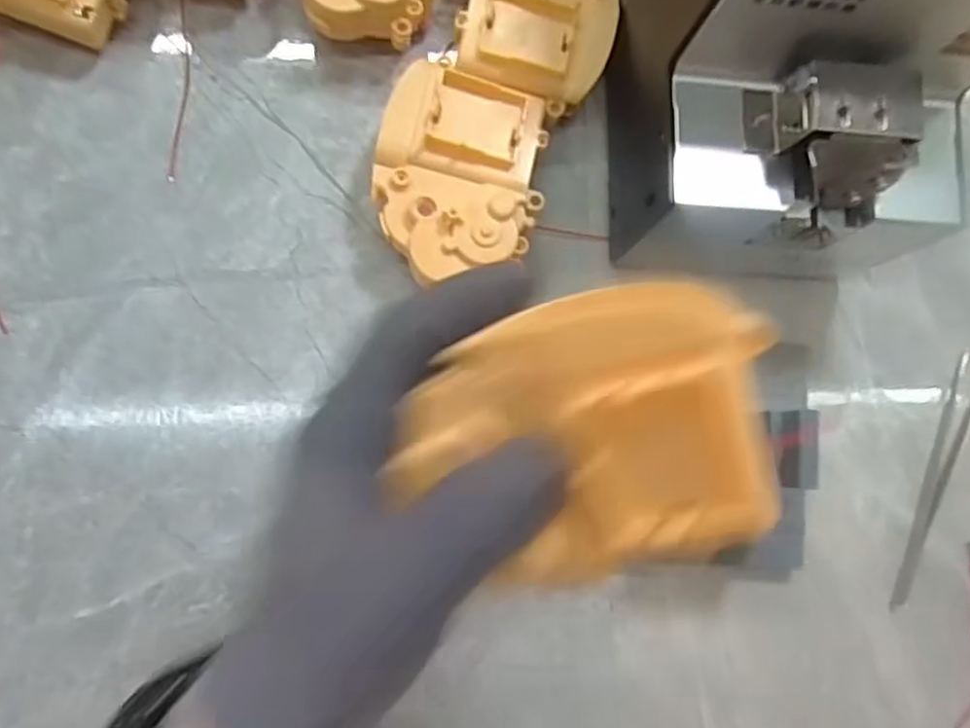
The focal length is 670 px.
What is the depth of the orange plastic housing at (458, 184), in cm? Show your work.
Endpoints: (427, 58), (427, 283)
Physical size ≈ 10.2 cm
Size in pixels = 283 - 58 = 225 px
Depth = focal length * physical size / size in pixels = 670 * 10.2 / 225 = 30.4 cm
